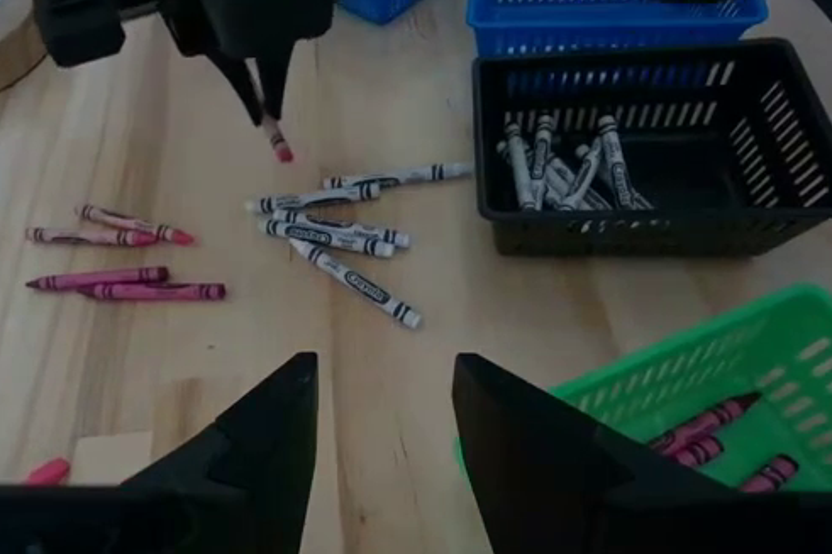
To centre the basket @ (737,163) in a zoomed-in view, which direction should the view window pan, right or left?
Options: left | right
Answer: right
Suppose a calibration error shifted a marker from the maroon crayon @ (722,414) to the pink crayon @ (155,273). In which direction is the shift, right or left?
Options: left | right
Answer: left
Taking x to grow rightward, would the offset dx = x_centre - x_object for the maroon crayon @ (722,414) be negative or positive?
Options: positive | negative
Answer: negative
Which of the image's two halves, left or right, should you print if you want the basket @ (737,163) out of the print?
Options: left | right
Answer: left
